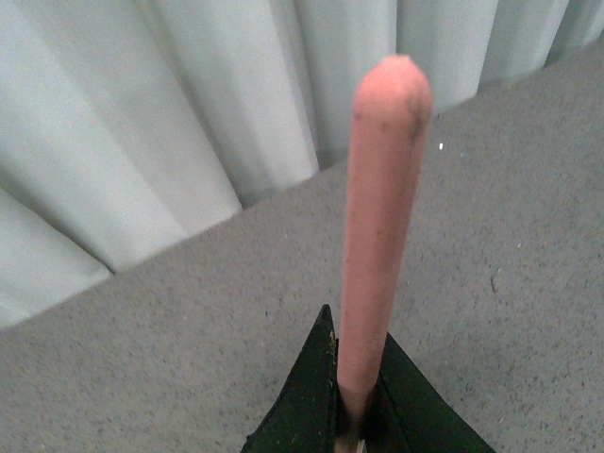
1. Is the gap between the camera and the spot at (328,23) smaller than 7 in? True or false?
False
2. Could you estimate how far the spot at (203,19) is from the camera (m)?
0.309 m from the camera.
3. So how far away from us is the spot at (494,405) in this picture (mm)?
That's 292 mm.
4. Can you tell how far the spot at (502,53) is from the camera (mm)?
About 488 mm from the camera.
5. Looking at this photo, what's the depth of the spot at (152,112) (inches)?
Looks like 12.4 in.
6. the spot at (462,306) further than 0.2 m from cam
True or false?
True
